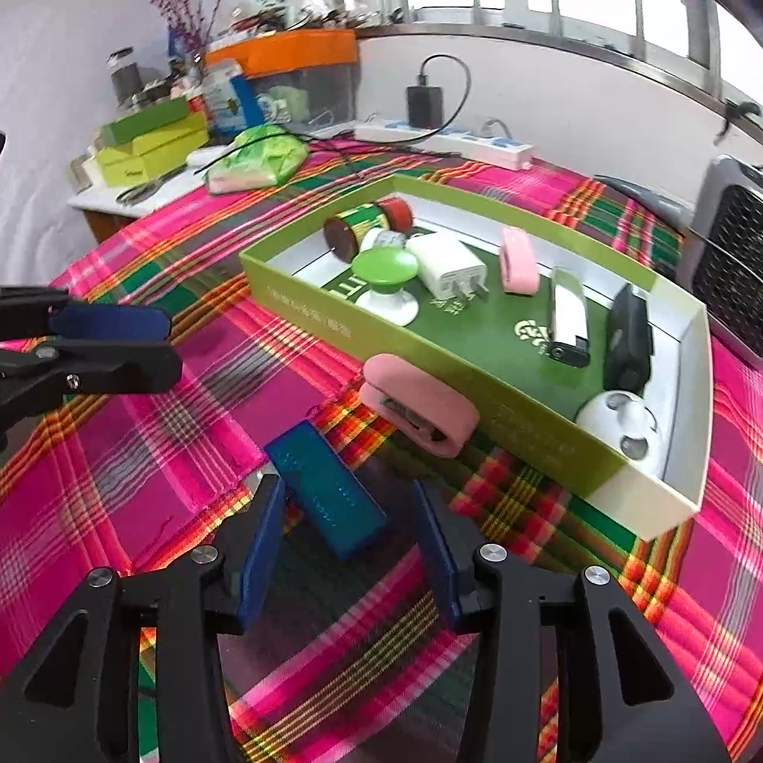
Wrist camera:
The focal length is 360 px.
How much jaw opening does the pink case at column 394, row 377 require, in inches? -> About 1.0 inches, judging by the image.
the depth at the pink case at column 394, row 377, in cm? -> The depth is 13.4 centimeters.
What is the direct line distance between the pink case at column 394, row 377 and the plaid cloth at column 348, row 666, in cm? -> About 10.5 centimeters.
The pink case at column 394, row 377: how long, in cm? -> Roughly 4.6 centimeters at its longest.
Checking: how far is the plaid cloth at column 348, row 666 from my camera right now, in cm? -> 9.4 centimeters, roughly.
